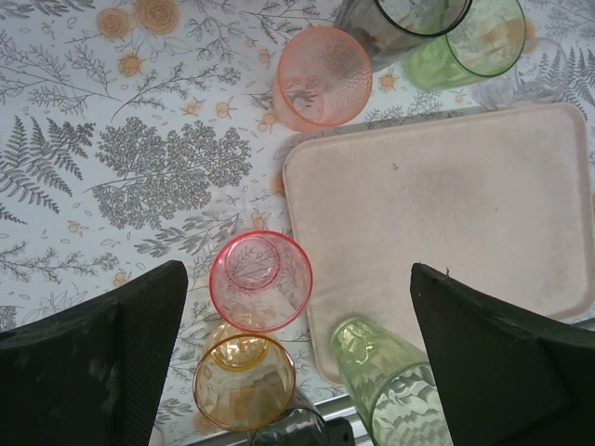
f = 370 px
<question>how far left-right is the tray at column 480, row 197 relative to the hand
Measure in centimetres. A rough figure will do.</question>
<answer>Right by 22 cm.</answer>
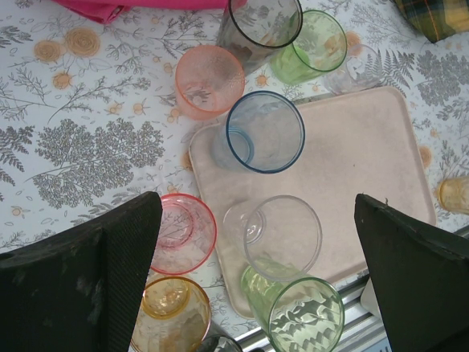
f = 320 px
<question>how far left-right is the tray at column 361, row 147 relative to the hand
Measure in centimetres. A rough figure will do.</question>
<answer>Right by 17 cm.</answer>
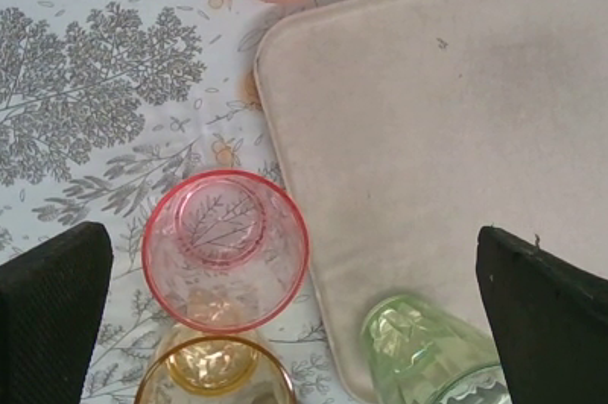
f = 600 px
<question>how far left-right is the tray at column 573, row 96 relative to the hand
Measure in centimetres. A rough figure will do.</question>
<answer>Right by 20 cm.</answer>
